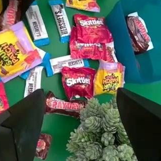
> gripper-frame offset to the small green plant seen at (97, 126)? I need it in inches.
To get to the small green plant seen at (97, 126): 1.4 inches to the right, 3.7 inches down and 3.5 inches forward.
